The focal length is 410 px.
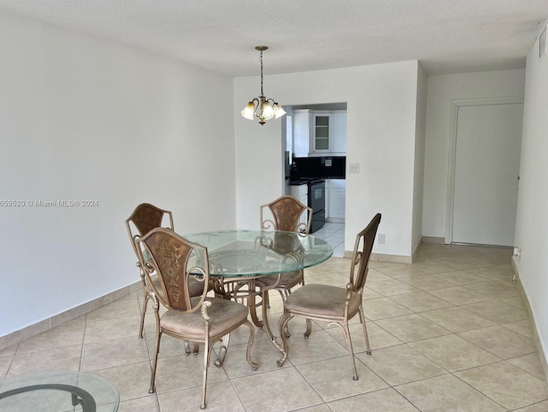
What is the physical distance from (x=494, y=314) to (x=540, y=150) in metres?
1.32

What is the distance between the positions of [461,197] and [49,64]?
5.06 meters

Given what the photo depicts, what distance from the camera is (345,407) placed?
210cm

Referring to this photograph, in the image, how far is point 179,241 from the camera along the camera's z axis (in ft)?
6.41

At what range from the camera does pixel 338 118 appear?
24.9 feet

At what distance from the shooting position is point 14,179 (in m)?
2.75

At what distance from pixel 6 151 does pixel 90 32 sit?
118cm

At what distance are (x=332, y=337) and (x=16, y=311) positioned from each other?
2.23 metres

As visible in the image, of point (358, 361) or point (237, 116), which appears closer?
point (358, 361)

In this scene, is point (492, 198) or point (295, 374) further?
point (492, 198)

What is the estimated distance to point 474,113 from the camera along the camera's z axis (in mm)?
5363

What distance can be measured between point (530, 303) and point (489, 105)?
3.02 m

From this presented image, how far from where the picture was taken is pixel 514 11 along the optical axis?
2.80 meters

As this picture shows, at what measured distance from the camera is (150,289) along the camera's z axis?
2717 mm

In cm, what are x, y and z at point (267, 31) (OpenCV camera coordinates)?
(-5, -137, 318)

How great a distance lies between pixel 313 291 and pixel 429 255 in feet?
9.88

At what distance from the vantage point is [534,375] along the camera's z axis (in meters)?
2.39

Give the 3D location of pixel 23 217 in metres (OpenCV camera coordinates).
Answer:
(-1.75, 0.08, 2.82)

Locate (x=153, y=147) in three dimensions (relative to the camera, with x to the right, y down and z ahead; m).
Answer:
(-1.19, -0.57, 3.98)

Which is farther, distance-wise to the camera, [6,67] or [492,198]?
[492,198]

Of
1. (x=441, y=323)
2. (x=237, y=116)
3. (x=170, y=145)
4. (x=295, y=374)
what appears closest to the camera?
(x=295, y=374)

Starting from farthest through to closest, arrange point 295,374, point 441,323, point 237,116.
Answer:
point 237,116
point 441,323
point 295,374

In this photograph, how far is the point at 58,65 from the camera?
3008 mm
